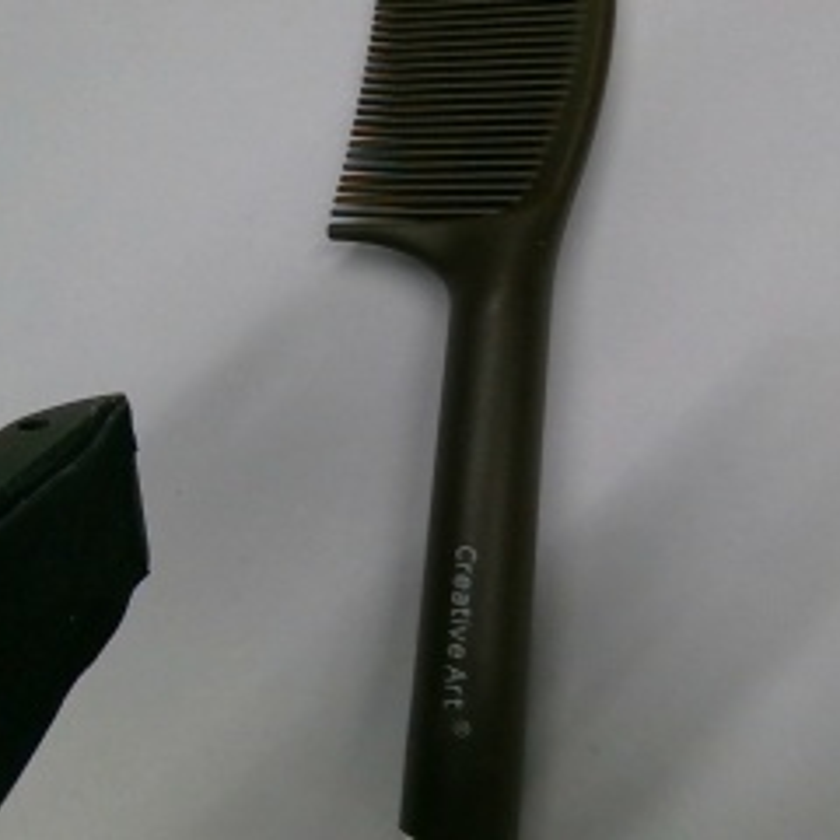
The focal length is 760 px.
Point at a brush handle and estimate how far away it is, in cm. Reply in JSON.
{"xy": [463, 754], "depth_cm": 11.7}
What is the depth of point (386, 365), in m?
0.148
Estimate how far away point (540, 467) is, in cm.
13.6
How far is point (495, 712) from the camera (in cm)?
11.9
